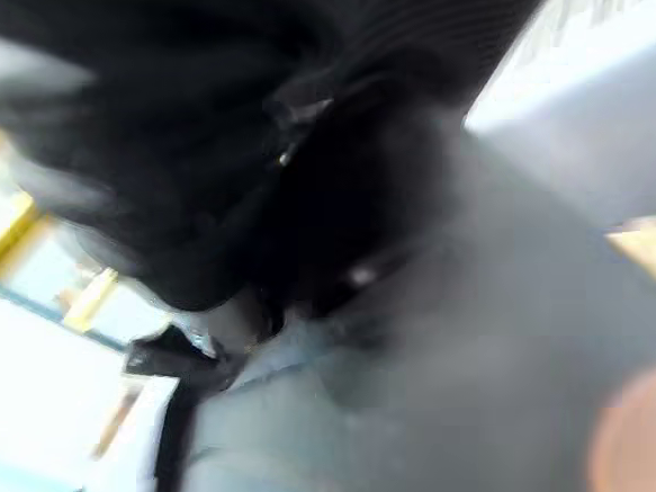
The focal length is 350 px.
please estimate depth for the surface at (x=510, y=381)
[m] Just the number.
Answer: 0.100
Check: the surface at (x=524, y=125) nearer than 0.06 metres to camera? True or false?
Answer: false
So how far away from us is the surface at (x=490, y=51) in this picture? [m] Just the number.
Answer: 0.077
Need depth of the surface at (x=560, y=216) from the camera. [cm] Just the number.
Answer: 11.6
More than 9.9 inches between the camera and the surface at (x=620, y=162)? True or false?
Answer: false
